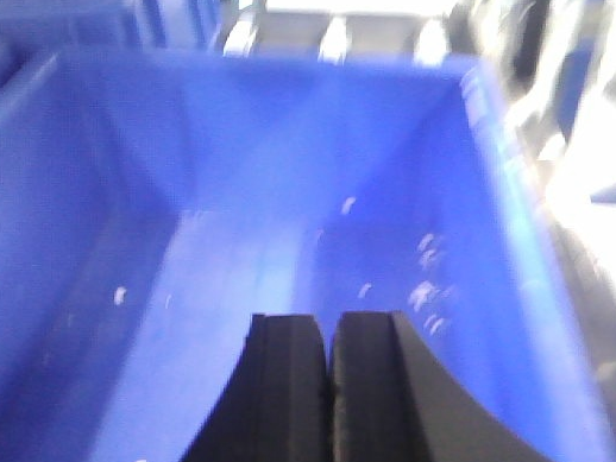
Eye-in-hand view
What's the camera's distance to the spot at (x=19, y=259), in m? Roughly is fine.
About 0.42 metres from the camera.
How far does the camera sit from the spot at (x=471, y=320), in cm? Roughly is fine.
Its depth is about 39 centimetres.
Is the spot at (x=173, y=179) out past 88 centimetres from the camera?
no
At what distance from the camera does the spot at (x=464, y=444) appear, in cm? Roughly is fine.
About 8 centimetres.
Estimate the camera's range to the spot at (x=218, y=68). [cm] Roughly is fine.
I'd estimate 46 centimetres.
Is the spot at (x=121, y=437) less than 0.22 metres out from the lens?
no
